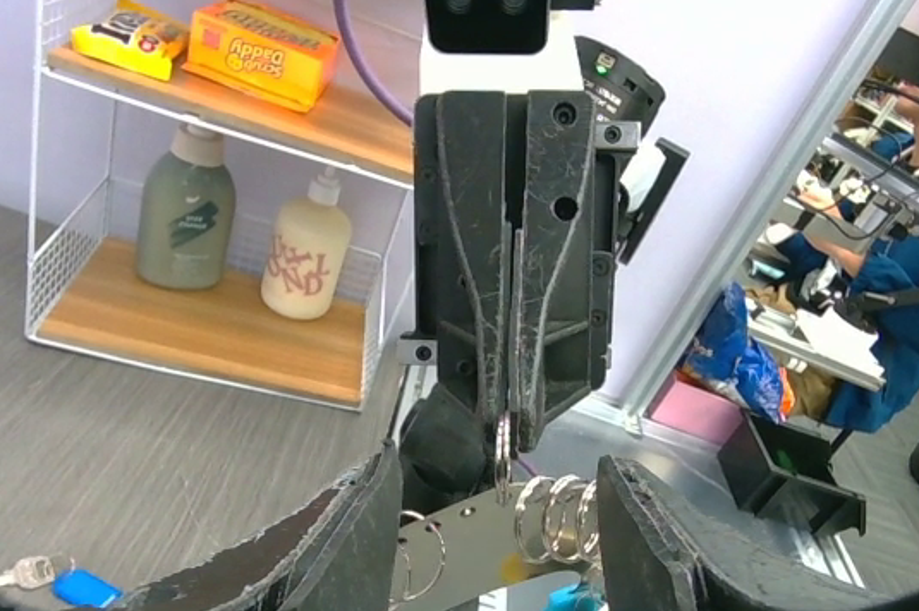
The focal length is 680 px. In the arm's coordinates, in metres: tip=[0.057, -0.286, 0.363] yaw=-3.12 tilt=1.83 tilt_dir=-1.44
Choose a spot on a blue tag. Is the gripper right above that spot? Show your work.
Blue tag: at (90, 589)
Spot straight below the gripper: below the image
Error right in the image ≈ -0.159 m
Error up in the image ≈ 0.181 m
Image right, in the arm's axes = (cos(yaw), sin(yaw)) = (cos(-3.12), sin(-3.12)) = (-1.000, -0.022)
Image up, in the arm's axes = (-sin(yaw), cos(yaw)) = (0.022, -1.000)
Move = error right × image right + error up × image up = -0.159 × (-1.000, -0.022) + 0.181 × (0.022, -1.000) = (0.163, -0.178) m
New position = tip + move = (0.057, -0.286) + (0.163, -0.178) = (0.220, -0.464) m
Distance to move = √(0.163² + (-0.178)²) = 0.241 m
Lined up (within 0.02 m)? 0.241 ≥ 0.02, so no
